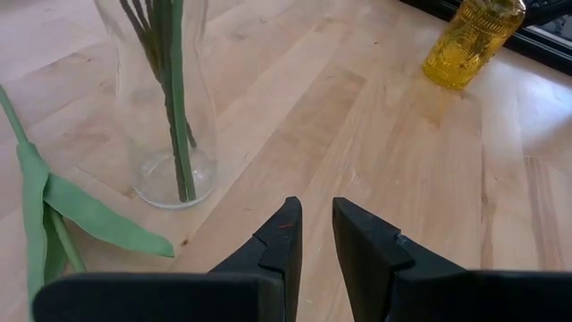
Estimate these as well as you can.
Question: Which side of the frame, right or left, would you cut away to lose the yellow vase while keeping the green leaf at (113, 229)?
A. left B. right
Answer: B. right

Question: Which is nearer to bumping into the top border of the picture: the yellow vase or the green leaf?
A. the yellow vase B. the green leaf
Answer: A. the yellow vase

Question: If image x increased to the left instead, would the x of the green leaf minus the x of the yellow vase be positive or negative?
A. positive B. negative
Answer: A. positive

